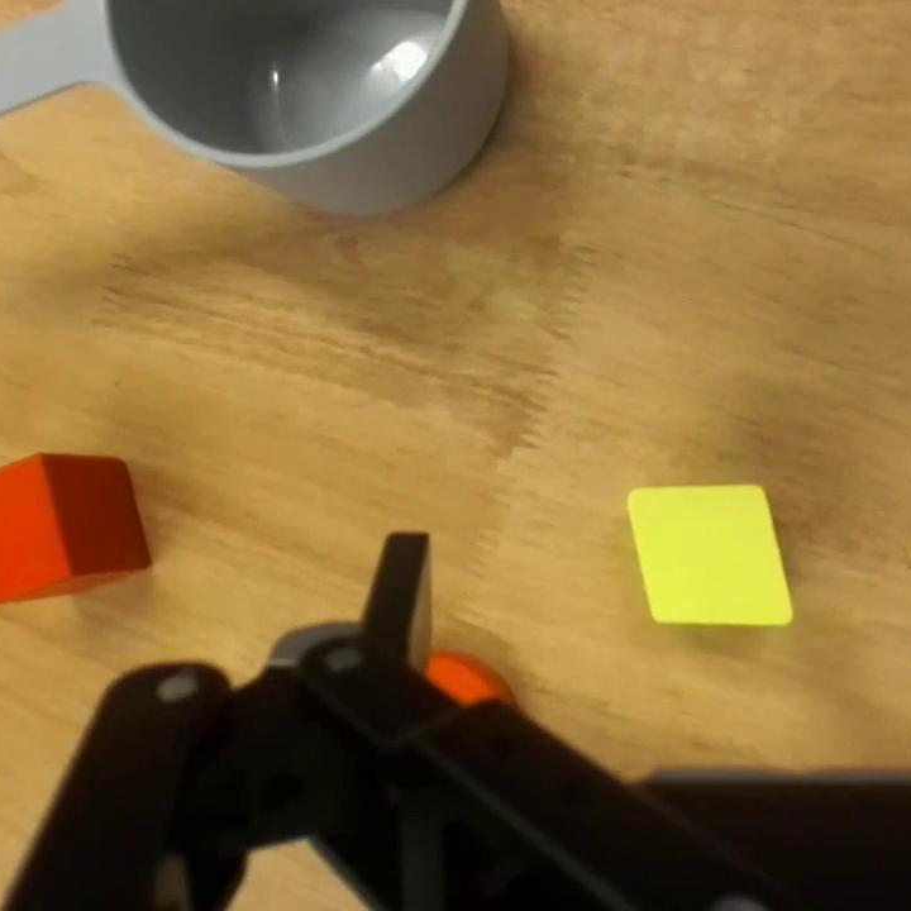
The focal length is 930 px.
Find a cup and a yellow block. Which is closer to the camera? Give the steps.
Cup: at (333, 96), depth ≈ 25.1 cm
Yellow block: at (705, 529), depth ≈ 18.9 cm
Depths: 18.9 < 25.1
Closer to the camera: yellow block
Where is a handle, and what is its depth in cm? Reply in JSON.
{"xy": [47, 55], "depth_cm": 20.5}
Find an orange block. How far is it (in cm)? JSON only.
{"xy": [47, 510], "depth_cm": 22.9}
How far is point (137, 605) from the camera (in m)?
0.259
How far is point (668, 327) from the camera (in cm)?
22.7
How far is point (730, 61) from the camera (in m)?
0.227
